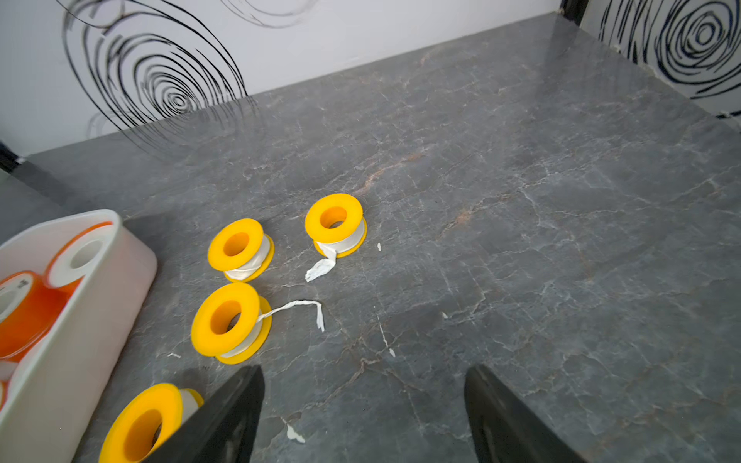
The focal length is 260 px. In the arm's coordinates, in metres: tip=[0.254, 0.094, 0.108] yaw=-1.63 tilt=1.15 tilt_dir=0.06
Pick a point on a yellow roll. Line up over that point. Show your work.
Yellow roll: at (232, 344)
Spot straight below the gripper: (401, 412)
Offset right in the image ≈ -0.123 m
Offset up in the image ≈ 0.040 m
Image right, in the arm's axes = (cos(yaw), sin(yaw)) = (cos(-1.63), sin(-1.63)) = (-0.059, -0.998)
Image up, in the arm's axes = (-sin(yaw), cos(yaw)) = (0.998, -0.059)
Move = offset right * image right + offset up * image up = -0.123 * (-0.059, -0.998) + 0.040 * (0.998, -0.059) = (0.047, 0.120) m
Target = tip + move = (0.254, 0.094) + (0.047, 0.120) = (0.301, 0.214) m
Distance to move = sqrt(0.047^2 + 0.120^2) = 0.129 m
Lined up to begin with (within 0.02 m)? 0.129 >= 0.02, so no
